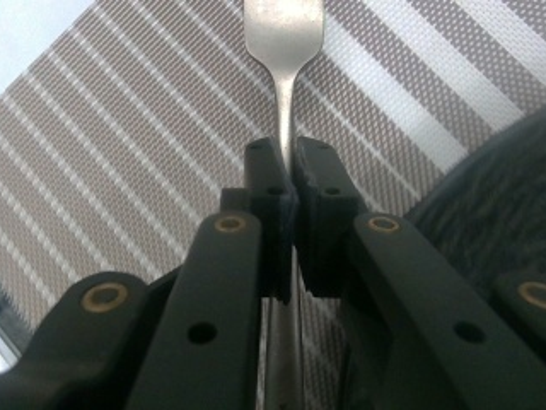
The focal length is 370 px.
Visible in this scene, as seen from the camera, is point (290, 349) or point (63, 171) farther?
point (63, 171)

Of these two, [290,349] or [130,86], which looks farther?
[130,86]

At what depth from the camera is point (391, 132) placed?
0.14 metres

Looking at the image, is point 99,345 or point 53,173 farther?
point 53,173

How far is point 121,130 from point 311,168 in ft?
0.28

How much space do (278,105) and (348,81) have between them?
0.109ft

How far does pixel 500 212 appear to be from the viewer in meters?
0.11

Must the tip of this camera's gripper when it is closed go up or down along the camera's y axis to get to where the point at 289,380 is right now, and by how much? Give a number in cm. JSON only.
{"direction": "down", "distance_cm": 4.7}

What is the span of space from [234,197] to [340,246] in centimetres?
2.9

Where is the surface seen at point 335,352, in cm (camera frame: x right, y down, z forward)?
(2.2, 5.2, 13.2)

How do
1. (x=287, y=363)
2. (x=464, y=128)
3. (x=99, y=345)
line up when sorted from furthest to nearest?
(x=464, y=128) > (x=287, y=363) > (x=99, y=345)

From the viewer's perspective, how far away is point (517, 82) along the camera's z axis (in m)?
0.13

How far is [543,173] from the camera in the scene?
110 millimetres

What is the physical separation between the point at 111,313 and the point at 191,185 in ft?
0.28

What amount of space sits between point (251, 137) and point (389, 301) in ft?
0.30

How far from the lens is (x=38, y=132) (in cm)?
14.6

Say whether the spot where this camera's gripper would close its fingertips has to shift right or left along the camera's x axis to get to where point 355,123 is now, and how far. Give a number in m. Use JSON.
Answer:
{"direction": "right", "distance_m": 0.029}

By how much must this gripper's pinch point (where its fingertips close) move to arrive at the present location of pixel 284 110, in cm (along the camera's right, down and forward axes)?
(0.2, -2.6, 1.2)

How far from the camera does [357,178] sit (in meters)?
0.14

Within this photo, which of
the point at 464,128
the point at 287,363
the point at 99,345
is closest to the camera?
the point at 99,345

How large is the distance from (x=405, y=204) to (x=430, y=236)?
0.03 m

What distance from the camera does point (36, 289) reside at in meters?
0.14

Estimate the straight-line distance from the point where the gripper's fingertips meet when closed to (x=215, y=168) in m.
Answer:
0.04

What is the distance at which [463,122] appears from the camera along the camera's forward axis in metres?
0.13

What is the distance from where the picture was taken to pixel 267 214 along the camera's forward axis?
87 mm

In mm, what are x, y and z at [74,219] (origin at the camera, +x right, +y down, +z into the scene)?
(-79, 6, 143)

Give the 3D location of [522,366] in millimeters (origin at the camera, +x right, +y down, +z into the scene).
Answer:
(33, 21, 49)
